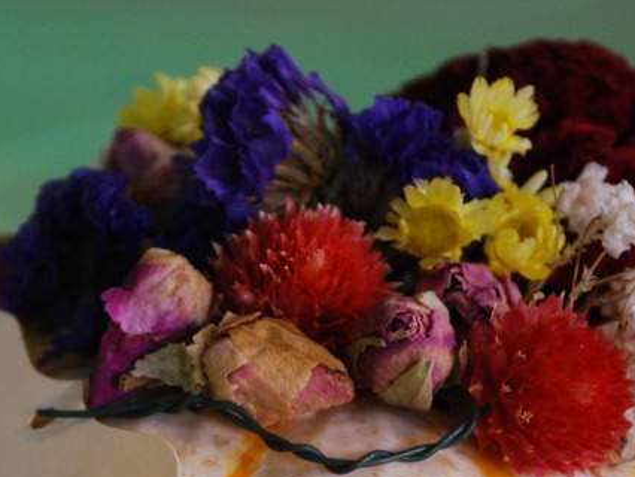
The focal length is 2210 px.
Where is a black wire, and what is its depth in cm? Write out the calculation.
Location: (294, 446)
Endpoints: (38, 409), (467, 437)
Apparent span = √((467 - 38)² + (437 - 409)²) = 430 px
Physical span ≈ 4.8 cm
Depth = focal length · physical span / apparent span = 2210 · 4.8 / 430 = 24.7 cm
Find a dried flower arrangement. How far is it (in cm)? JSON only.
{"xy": [433, 261], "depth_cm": 25.8}
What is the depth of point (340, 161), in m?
0.267
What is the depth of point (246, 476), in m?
0.251
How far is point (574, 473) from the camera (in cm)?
25.2
